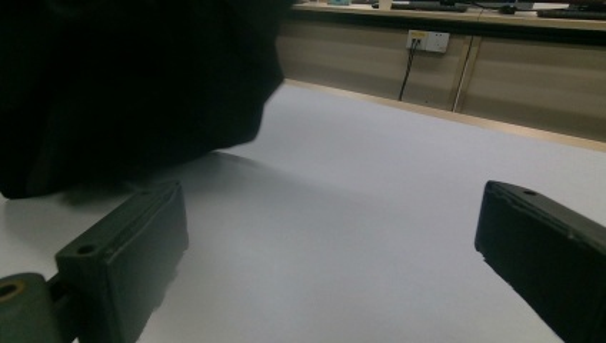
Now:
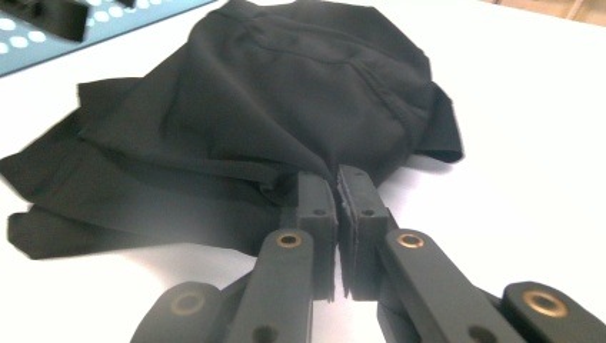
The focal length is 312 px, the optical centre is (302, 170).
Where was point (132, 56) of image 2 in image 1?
hidden
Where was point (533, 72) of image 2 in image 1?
[406, 133]
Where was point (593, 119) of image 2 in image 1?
[440, 156]
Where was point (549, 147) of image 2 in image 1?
[415, 171]
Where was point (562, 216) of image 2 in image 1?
[421, 204]
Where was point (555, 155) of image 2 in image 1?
[418, 175]
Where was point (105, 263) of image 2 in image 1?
hidden
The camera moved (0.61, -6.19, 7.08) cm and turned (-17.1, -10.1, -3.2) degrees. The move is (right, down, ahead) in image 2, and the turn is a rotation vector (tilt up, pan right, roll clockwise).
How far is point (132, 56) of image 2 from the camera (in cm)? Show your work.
Same point in image 1: hidden, so can't triangulate
Estimated depth ≈ 30.6 cm
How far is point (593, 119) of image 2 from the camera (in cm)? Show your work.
Same point in image 1: (440, 156)
Lens distortion: small
With the camera's turn undone = (440, 156) rotated by (17.1, 10.1, 3.2) degrees = (527, 62)
Shift in x = 527 − 593 = -66 px
Pixels from centre = 527 − 302 = 225 px
Depth = (focal length × move right − pixels from centre × move ahead) / shift = (312 × 0.61 − 225 × 7.08) / (-66) = (190.32 − 1593) / (-66) = -1402.68 / (-66) = 21.3 cm
